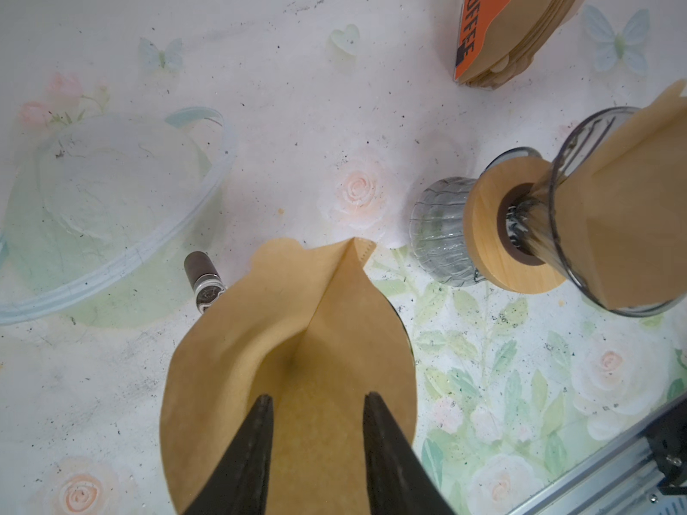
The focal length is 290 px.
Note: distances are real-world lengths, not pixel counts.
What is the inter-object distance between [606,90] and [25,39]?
659mm

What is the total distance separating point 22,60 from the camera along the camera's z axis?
0.804 ft

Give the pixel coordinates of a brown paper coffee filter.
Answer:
(288, 321)

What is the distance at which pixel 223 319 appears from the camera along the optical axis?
0.100 metres

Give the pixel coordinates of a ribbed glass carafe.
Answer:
[440,236]

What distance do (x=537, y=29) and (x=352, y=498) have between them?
15.92 inches

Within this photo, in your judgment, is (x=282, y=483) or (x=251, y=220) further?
(x=251, y=220)

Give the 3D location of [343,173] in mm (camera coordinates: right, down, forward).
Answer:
(-2, -86, 315)

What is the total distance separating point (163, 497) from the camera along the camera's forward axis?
26.9 centimetres

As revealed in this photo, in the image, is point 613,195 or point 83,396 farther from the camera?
point 83,396

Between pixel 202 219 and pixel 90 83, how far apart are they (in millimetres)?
163

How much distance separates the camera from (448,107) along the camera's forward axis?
345 mm

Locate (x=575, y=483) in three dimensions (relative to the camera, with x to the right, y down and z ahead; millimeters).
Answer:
(272, 250, 376)

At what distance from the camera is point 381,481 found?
0.255ft

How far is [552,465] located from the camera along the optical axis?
1.209 feet

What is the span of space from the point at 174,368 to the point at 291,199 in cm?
22.8

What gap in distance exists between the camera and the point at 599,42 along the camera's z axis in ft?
1.300

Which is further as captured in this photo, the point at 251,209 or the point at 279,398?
the point at 251,209

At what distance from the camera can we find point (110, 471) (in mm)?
259
